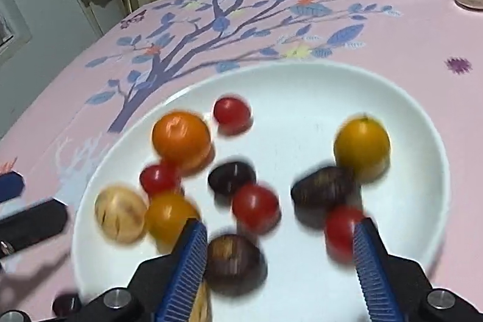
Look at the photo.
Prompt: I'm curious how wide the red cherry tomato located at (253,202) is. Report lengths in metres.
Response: 0.031 m

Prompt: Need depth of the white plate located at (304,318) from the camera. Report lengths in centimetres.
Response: 18.5 cm

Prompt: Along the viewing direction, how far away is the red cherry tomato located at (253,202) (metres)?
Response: 0.223 m

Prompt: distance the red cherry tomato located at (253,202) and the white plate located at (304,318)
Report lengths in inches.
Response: 3.0 in

